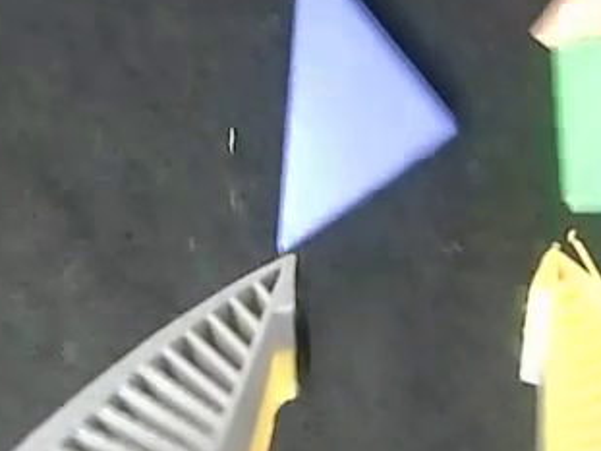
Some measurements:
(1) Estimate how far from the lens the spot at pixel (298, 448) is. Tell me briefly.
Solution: Roughly 227 mm.
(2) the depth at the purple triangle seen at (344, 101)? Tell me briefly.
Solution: Its depth is about 177 mm.
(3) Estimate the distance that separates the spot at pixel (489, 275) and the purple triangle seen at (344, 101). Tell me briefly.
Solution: ~53 mm
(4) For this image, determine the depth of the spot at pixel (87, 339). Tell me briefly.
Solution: I'd estimate 213 mm.
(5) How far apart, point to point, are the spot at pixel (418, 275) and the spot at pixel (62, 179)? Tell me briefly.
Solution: I'd say 80 mm.
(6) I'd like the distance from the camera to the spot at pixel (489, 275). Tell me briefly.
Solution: About 197 mm.
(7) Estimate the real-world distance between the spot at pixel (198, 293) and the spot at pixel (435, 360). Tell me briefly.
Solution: It's about 58 mm.
